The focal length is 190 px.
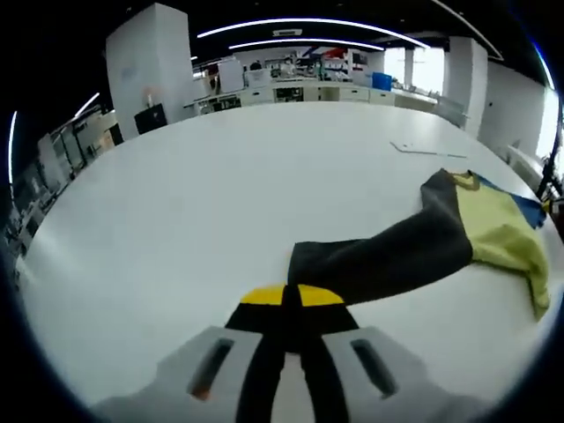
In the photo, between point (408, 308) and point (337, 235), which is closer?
point (408, 308)

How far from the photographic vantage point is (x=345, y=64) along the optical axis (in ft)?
14.605

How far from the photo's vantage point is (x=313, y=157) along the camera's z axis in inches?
13.18

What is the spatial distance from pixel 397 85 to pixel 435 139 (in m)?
5.271

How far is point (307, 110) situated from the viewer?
644 millimetres

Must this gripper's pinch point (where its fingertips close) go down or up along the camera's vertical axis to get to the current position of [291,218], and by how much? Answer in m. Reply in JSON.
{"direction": "up", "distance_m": 0.037}

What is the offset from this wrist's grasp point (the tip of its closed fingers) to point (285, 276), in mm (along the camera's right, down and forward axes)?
(0, 13, 38)

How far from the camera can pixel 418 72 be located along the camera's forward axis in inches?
134.25

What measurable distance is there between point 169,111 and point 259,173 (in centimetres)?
228.0

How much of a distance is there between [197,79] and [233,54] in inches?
192.47

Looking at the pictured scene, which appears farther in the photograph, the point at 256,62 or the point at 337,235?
the point at 256,62

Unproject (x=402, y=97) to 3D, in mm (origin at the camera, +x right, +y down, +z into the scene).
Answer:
(1741, -1690, 2101)

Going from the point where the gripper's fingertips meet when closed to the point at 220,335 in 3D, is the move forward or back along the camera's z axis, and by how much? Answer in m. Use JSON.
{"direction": "back", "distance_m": 0.069}

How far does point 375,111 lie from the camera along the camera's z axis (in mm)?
669

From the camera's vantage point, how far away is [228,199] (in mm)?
254

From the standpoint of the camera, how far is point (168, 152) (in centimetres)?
44.9

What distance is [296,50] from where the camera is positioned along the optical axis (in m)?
4.723

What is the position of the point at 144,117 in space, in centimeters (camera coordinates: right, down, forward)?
(-170.4, -105.0, 149.1)

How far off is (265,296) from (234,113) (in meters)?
0.817

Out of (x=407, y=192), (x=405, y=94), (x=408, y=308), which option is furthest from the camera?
(x=405, y=94)

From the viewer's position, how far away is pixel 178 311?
13.1cm

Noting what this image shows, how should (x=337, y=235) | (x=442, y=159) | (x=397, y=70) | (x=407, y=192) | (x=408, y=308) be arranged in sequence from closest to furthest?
(x=408, y=308) < (x=337, y=235) < (x=407, y=192) < (x=442, y=159) < (x=397, y=70)

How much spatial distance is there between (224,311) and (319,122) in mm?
528

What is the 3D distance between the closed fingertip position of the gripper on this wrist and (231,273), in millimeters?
69

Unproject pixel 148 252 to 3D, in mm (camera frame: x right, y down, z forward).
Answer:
(-181, 58, 184)

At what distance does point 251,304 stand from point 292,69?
6.055 m

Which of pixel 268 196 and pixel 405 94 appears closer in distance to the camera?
pixel 268 196
